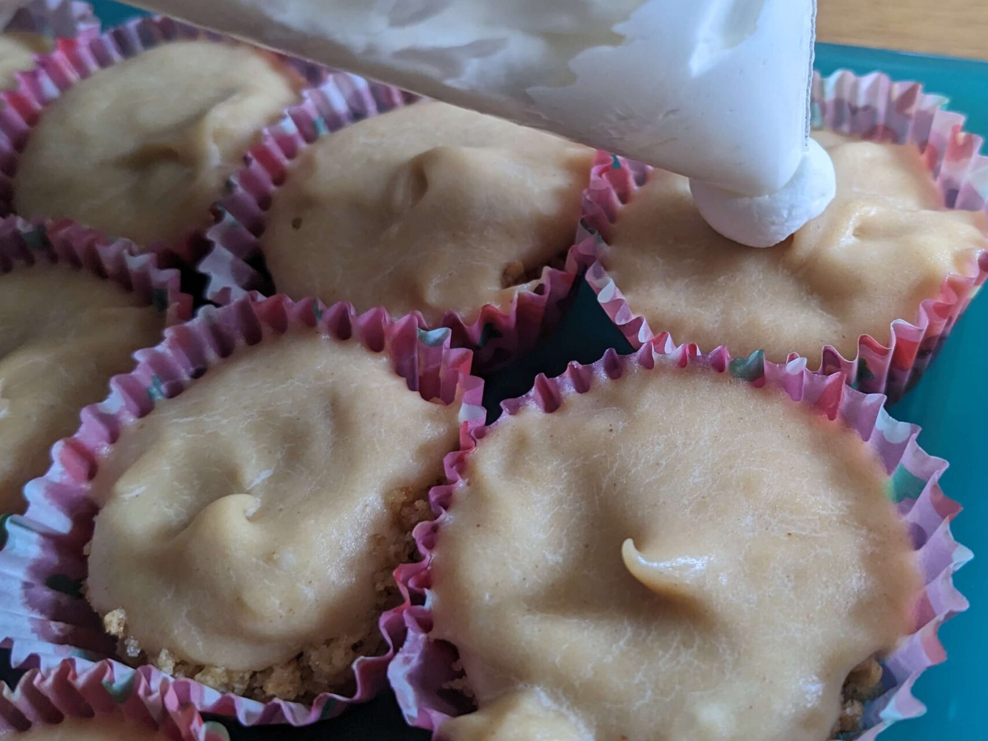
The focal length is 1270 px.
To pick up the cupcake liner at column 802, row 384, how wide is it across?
Around 0.072 m.
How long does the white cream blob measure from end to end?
Around 0.019 m.
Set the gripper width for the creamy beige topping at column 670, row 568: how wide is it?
Around 0.059 m.
